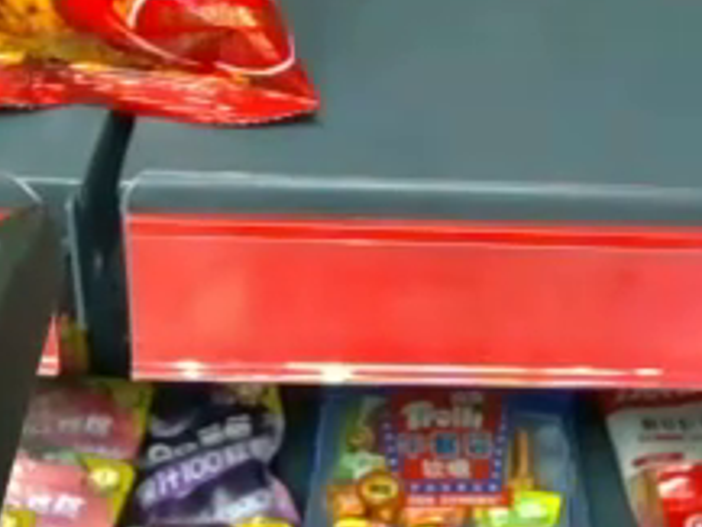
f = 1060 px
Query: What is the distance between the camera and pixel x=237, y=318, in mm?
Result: 219 mm
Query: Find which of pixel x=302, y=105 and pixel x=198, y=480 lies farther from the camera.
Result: pixel x=198, y=480
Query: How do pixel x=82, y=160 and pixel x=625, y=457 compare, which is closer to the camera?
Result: pixel x=82, y=160
